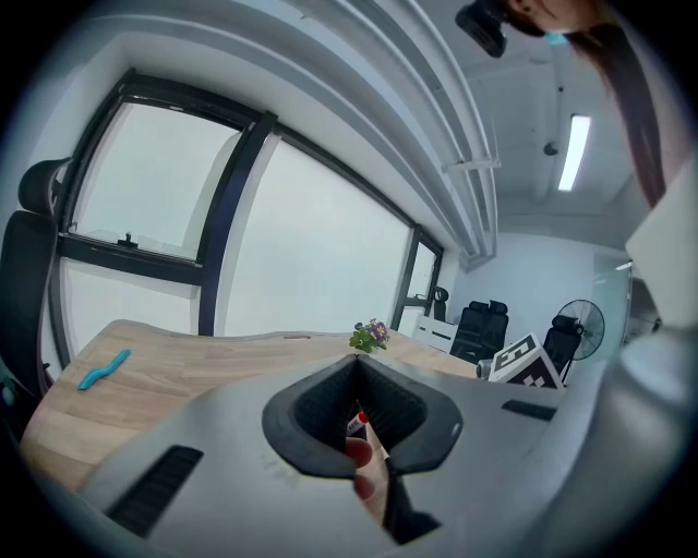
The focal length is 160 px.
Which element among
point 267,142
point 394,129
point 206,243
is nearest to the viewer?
point 206,243

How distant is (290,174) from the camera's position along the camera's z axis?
2.754 ft

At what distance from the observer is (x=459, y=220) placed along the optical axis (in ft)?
5.634

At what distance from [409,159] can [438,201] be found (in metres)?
0.624

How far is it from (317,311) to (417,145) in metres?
1.347

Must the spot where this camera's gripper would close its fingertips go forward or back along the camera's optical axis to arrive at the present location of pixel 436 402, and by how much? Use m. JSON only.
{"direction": "back", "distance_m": 0.062}

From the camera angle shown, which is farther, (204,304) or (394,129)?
(394,129)

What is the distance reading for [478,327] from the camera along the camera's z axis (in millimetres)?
2040

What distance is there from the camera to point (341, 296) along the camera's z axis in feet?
4.116

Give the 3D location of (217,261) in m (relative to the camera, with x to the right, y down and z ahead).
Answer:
(-0.605, -0.071, 0.612)

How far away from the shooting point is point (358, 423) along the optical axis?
17.8cm

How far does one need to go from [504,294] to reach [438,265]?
4.706 feet

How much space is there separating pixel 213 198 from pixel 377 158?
90.6 cm

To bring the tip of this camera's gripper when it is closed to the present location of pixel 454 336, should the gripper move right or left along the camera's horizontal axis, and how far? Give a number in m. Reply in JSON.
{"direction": "right", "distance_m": 0.796}

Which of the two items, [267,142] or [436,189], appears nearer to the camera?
[267,142]

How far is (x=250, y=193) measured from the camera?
2.377ft

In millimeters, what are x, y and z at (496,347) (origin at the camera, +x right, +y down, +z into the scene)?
(1908, 936, 1667)

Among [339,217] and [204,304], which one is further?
[339,217]

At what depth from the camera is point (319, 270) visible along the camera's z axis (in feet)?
3.555

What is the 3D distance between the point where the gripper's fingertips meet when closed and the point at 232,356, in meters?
0.480

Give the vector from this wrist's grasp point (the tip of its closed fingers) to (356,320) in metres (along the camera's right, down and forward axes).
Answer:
(0.020, 0.333, 1.292)

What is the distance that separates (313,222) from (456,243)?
6.157 ft

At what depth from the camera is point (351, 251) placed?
4.078 feet

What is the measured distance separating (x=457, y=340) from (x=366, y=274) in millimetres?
990

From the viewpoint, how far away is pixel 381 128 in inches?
31.34

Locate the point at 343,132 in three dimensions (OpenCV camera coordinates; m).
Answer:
(-0.052, -0.763, 0.700)

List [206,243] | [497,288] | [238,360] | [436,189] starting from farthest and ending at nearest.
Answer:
[497,288] > [436,189] > [206,243] > [238,360]
